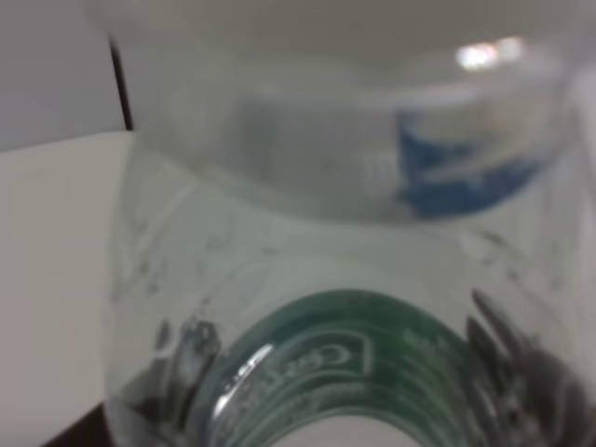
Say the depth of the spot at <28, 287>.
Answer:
212 millimeters
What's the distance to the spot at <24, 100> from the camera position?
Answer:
302 millimeters
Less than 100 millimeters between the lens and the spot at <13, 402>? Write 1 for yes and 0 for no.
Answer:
0
